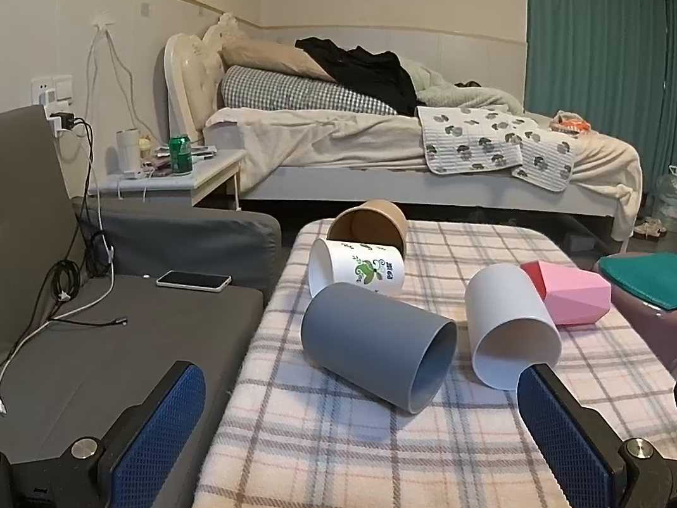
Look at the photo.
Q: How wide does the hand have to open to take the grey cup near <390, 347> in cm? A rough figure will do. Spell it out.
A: seven centimetres
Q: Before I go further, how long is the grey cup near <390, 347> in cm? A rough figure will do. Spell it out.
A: twelve centimetres
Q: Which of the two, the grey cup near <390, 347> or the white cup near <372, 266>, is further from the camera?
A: the white cup
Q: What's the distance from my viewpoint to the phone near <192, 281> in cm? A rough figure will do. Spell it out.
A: eighty-one centimetres
